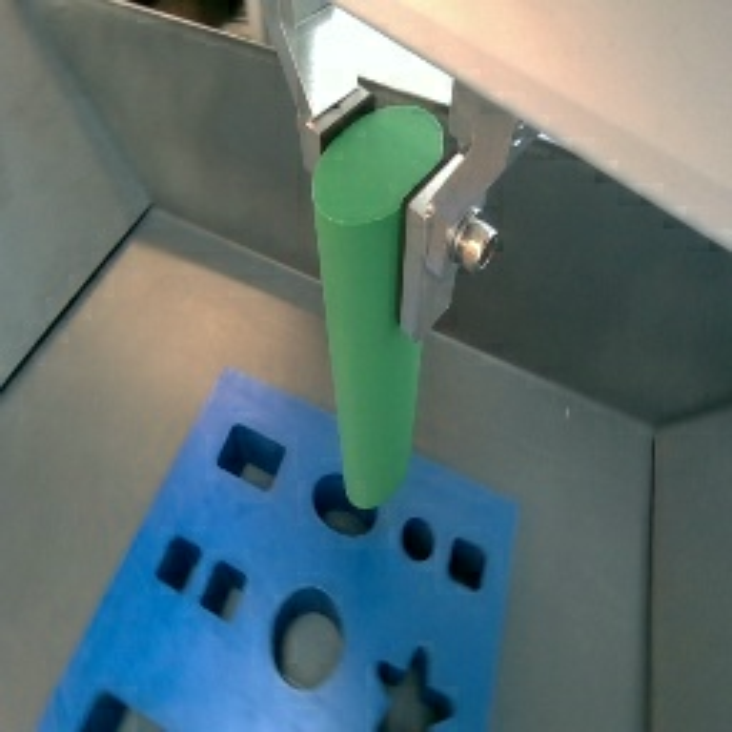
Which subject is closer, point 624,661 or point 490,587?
point 490,587

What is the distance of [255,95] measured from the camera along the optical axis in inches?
14.86

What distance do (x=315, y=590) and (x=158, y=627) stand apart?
0.094 meters

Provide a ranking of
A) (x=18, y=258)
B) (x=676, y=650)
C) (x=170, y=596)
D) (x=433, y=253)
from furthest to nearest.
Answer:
(x=18, y=258)
(x=676, y=650)
(x=170, y=596)
(x=433, y=253)

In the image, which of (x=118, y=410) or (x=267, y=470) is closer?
(x=267, y=470)

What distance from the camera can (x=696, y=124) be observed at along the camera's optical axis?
62 millimetres

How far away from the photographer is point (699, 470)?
33.9cm

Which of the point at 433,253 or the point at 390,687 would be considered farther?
the point at 390,687

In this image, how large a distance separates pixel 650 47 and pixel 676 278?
0.324 metres

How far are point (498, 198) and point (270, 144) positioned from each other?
203mm

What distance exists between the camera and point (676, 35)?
6.2cm

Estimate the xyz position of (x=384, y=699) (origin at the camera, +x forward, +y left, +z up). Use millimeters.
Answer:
(250, -15, -141)

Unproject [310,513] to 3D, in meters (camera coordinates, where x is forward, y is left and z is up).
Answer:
(0.297, 0.032, -0.074)

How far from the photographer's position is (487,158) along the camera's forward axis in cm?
10.0

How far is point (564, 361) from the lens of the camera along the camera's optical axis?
1.294 ft

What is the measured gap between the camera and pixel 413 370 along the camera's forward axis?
16.5cm

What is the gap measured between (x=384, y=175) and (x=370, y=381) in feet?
0.181

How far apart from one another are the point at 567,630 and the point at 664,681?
0.196 feet

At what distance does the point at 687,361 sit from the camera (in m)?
0.348

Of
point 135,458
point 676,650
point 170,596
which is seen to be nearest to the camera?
point 170,596

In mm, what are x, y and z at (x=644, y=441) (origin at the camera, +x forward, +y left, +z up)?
(387, -251, -50)

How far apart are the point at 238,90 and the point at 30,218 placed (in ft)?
0.708

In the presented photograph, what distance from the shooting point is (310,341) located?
423 mm
